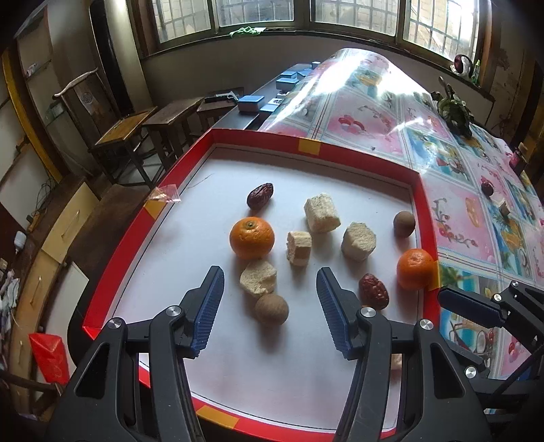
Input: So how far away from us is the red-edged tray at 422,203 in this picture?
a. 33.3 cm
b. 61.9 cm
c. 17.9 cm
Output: c
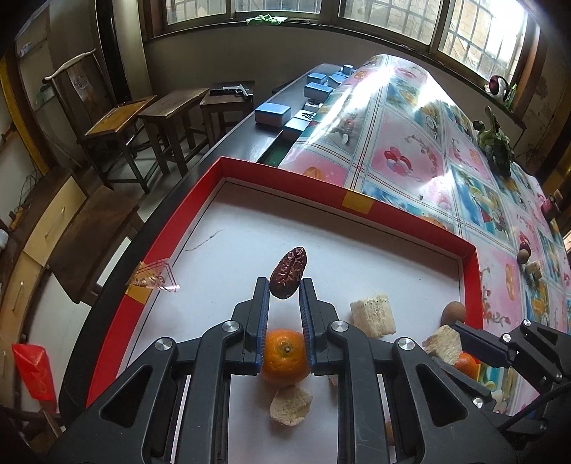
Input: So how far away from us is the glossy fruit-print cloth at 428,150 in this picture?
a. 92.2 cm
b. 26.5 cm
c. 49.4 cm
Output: b
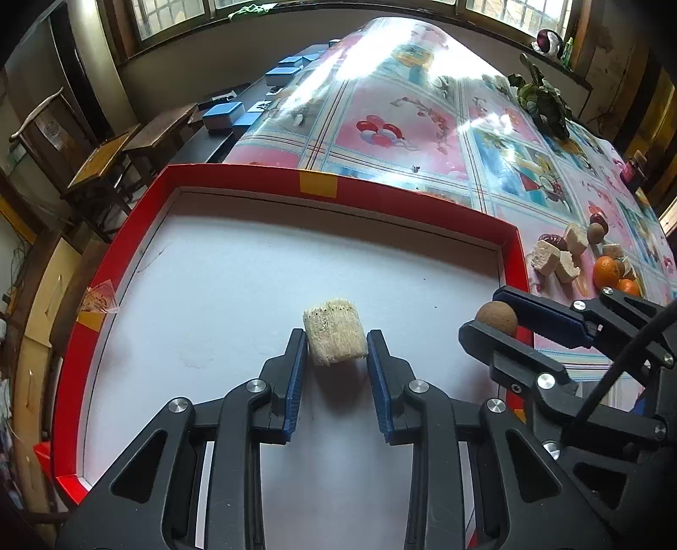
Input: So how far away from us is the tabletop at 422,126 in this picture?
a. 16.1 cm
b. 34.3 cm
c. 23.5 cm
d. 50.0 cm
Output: c
